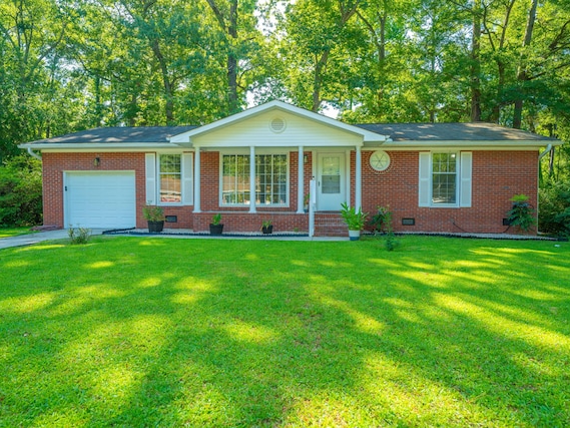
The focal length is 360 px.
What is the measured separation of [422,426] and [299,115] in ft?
30.6

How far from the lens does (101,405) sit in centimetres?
218

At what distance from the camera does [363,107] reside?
69.1 ft

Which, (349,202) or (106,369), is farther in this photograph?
(349,202)

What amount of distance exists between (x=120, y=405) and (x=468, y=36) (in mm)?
22543

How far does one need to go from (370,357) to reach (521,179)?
1069 centimetres

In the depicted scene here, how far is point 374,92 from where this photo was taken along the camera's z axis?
774 inches

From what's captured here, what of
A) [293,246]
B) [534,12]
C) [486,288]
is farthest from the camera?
[534,12]

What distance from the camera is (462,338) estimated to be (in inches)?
124

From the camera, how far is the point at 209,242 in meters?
8.72

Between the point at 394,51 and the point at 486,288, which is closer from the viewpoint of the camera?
the point at 486,288

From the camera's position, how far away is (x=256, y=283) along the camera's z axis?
15.9 ft

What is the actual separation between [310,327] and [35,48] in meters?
29.0

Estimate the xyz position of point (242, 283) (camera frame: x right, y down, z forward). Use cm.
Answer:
(-57, 94, 485)

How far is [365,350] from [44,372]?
2.39 metres

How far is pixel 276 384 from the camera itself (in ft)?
7.95

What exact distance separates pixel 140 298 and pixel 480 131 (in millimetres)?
11722

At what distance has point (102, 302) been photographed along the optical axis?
13.2ft

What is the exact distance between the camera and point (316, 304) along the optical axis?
158 inches

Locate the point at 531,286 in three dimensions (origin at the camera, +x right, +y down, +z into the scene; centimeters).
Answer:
(335, 98, 484)

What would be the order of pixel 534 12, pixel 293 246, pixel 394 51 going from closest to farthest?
pixel 293 246 < pixel 534 12 < pixel 394 51

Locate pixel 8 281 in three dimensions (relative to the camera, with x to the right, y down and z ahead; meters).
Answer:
(-3.75, 0.91, 4.82)

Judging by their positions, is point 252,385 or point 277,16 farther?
point 277,16
